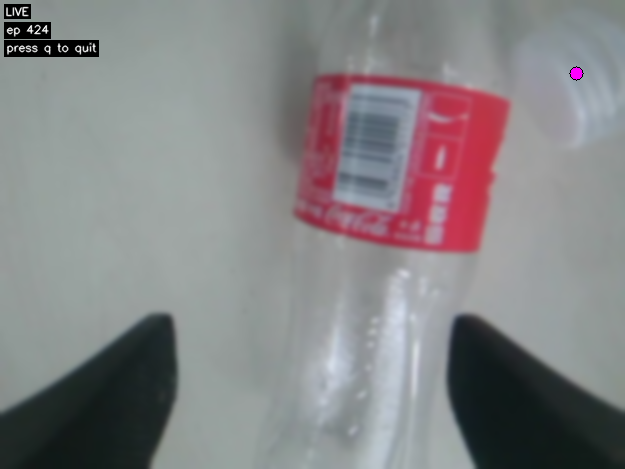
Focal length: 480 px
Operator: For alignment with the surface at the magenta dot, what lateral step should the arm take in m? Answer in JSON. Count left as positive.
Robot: {"left_m": -0.079}
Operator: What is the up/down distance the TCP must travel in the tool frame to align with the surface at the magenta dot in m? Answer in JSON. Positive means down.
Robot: {"down_m": -0.062}
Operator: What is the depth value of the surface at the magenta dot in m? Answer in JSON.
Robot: {"answer_m": 0.147}
